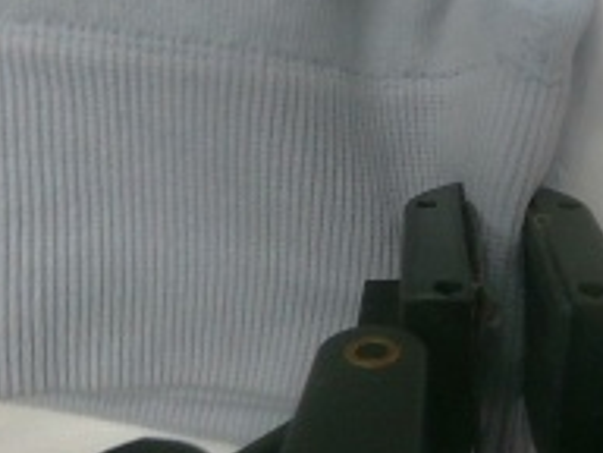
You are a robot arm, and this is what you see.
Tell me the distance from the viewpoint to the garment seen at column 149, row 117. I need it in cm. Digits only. 13.0
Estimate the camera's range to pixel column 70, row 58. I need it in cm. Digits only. 13.0
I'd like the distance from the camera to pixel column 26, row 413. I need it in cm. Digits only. 13.6
